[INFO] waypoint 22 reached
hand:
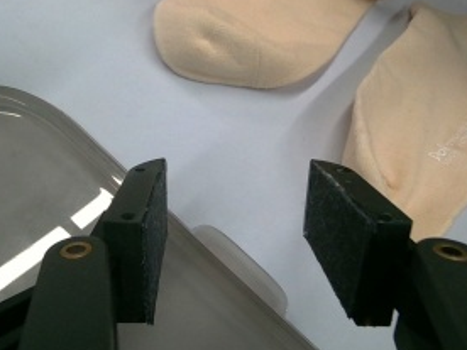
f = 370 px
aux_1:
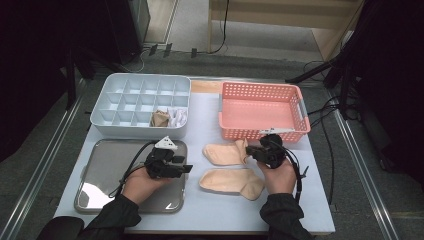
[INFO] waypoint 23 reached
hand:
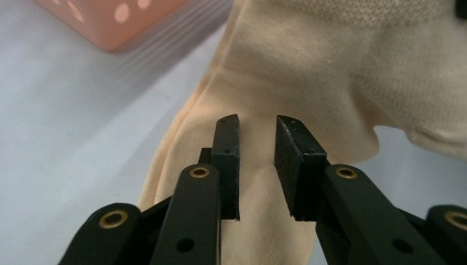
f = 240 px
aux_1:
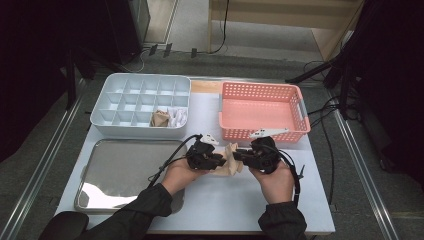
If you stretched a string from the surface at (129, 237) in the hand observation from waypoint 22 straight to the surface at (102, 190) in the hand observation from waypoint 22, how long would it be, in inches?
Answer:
Roughly 2.4 inches.
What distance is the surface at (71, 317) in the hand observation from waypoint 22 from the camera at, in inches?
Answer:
Roughly 2.1 inches.
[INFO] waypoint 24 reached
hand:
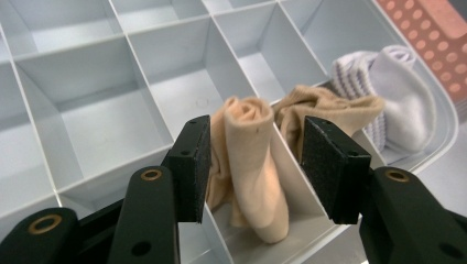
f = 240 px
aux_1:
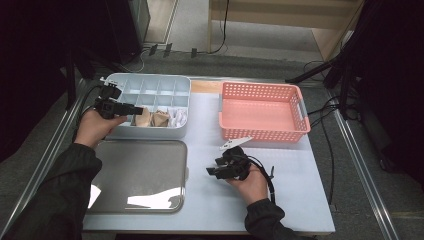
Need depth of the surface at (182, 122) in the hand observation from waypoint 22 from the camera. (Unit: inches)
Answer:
Roughly 5.9 inches.
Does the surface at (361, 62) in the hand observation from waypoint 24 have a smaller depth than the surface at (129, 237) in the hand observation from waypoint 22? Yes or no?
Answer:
No.
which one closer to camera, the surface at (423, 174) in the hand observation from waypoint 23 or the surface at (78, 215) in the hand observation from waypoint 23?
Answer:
The surface at (78, 215) in the hand observation from waypoint 23.
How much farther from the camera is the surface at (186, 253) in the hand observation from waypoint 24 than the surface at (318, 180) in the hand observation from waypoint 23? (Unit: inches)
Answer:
3.5 inches.
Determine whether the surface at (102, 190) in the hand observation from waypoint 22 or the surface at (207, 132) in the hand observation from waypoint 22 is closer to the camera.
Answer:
The surface at (102, 190) in the hand observation from waypoint 22.
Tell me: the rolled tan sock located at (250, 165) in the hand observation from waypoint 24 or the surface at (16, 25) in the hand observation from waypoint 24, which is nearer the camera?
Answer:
The rolled tan sock located at (250, 165) in the hand observation from waypoint 24.
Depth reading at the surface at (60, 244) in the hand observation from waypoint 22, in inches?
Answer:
Roughly 2.7 inches.
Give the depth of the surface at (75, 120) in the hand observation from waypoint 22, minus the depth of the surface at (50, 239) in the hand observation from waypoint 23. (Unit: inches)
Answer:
1.7 inches.
